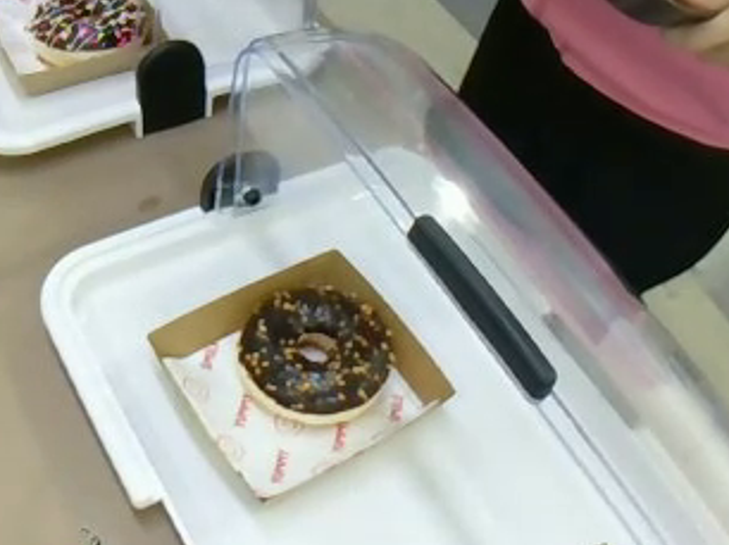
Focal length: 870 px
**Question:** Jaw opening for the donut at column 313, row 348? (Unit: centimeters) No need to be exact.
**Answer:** Around 9 centimeters

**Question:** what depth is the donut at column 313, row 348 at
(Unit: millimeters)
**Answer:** Around 524 millimeters

